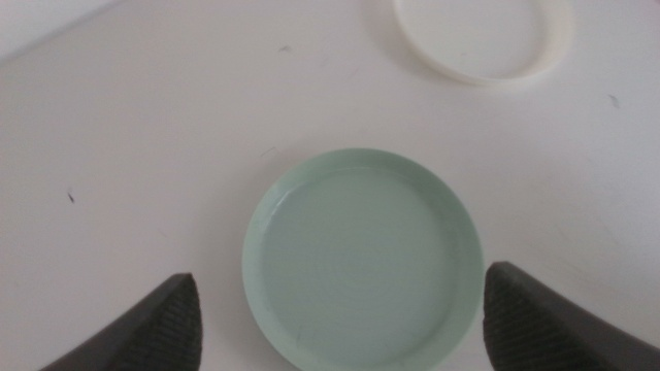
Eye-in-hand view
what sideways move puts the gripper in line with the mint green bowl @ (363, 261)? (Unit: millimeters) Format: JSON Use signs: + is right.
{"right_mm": 23}
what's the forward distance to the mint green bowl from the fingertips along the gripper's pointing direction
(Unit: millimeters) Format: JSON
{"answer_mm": 231}
